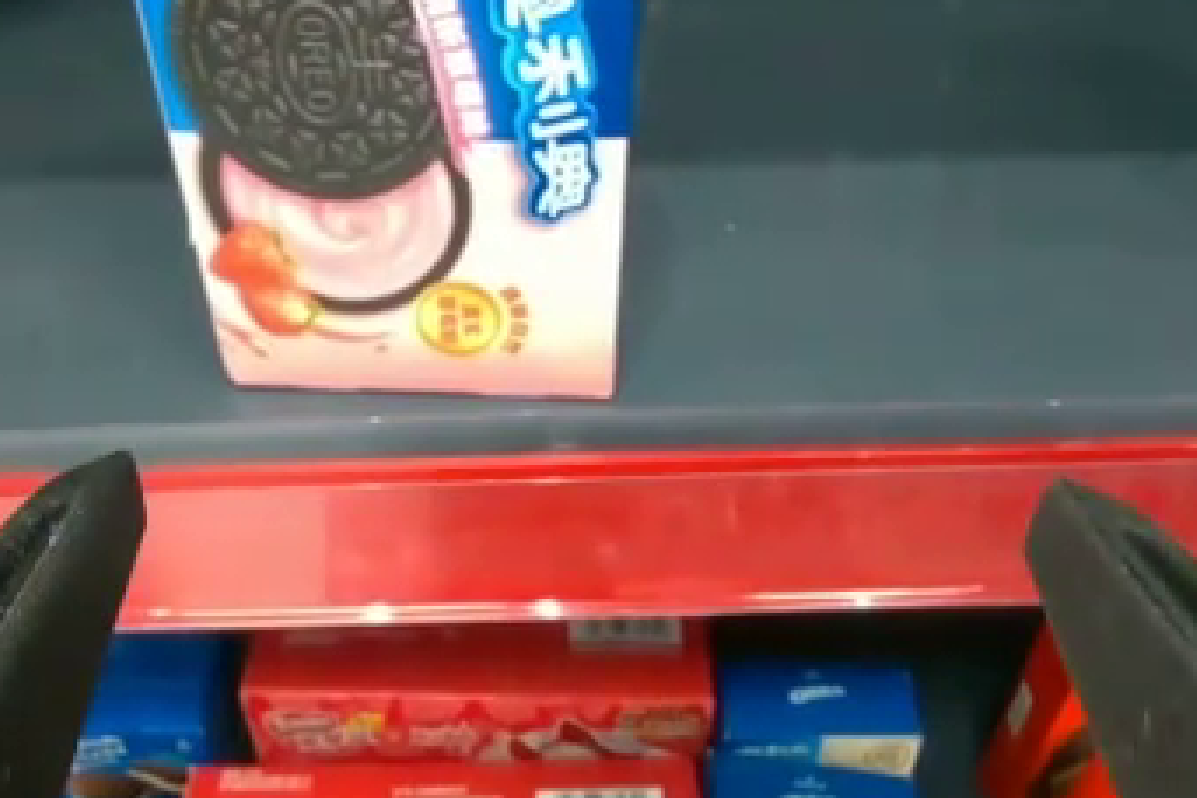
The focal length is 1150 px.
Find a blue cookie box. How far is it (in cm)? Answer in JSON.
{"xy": [810, 712], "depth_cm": 51.8}
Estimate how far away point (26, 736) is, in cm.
9.4
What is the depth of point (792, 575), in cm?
25.4
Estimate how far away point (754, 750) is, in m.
0.515
